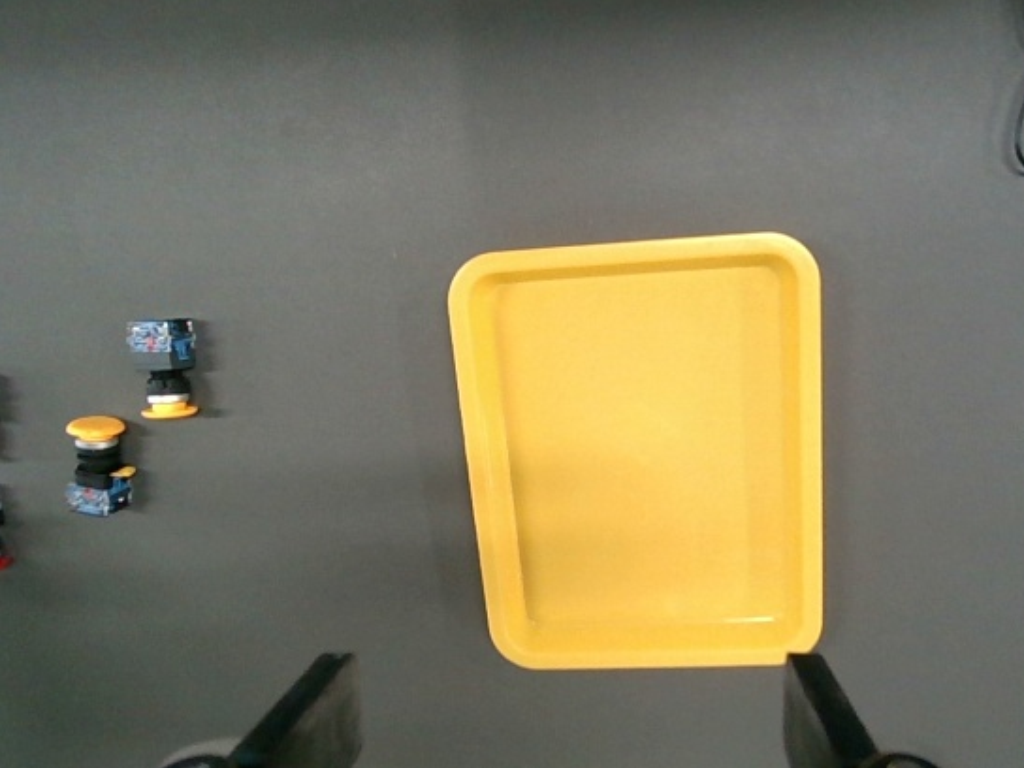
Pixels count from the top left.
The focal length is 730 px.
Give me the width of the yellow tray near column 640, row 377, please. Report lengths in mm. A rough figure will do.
265
